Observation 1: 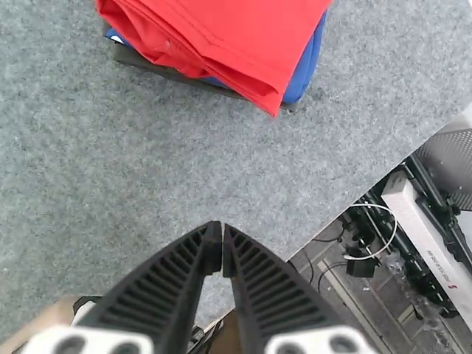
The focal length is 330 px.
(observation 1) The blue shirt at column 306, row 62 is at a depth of 23.7 centimeters.
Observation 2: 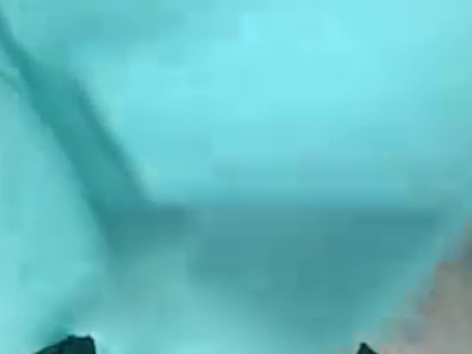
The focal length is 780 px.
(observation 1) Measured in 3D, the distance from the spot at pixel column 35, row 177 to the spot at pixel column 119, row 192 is 5.8 centimeters.
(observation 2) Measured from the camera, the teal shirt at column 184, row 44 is 13.4 centimeters away.
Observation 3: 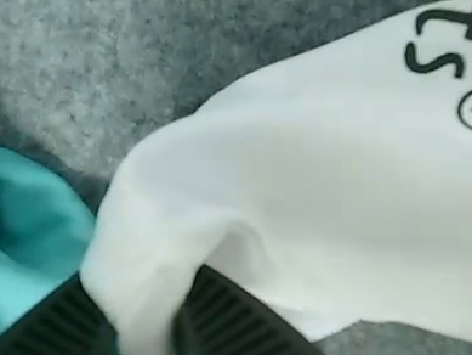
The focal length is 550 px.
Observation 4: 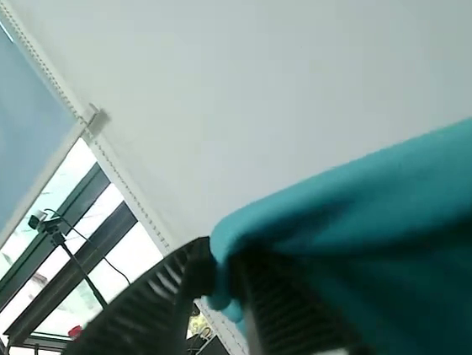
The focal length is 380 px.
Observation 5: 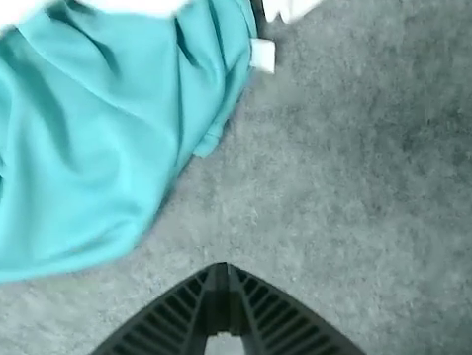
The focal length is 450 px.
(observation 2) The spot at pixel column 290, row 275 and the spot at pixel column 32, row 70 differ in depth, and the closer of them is the spot at pixel column 32, row 70.
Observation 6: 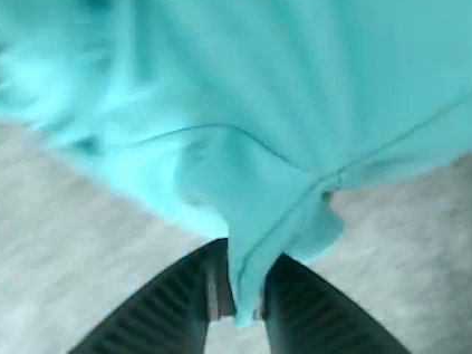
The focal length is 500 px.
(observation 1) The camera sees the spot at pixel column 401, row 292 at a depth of 124.0 centimeters.
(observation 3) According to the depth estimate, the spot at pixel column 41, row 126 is 14.4 centimeters from the camera.
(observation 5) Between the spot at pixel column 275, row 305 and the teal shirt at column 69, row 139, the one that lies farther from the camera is the teal shirt at column 69, row 139.
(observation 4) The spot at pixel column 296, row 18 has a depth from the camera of 55.6 centimeters.
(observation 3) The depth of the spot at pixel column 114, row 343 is 10.6 centimeters.
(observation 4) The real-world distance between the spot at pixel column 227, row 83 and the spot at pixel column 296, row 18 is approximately 14.6 centimeters.
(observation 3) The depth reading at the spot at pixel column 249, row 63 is 14.1 centimeters.
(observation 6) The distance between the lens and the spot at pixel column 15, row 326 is 24.3 centimeters.
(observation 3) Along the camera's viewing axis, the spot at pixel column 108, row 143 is 14.5 centimeters out.
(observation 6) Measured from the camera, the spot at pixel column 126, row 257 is 22.4 centimeters away.
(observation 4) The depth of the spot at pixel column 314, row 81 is 55.7 centimeters.
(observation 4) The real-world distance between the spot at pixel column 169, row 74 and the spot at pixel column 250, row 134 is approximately 19.2 centimeters.
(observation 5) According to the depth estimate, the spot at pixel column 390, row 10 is 22.1 centimeters from the camera.
